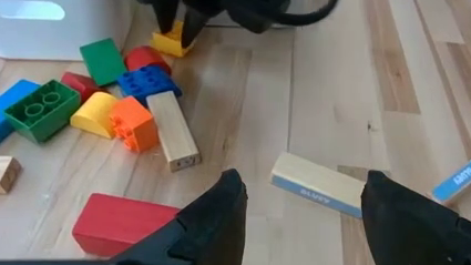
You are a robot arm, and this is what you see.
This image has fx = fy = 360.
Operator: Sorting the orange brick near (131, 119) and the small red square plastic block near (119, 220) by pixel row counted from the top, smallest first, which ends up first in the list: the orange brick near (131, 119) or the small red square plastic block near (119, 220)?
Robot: The orange brick
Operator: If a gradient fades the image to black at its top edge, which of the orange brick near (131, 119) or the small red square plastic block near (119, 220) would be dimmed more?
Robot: The orange brick
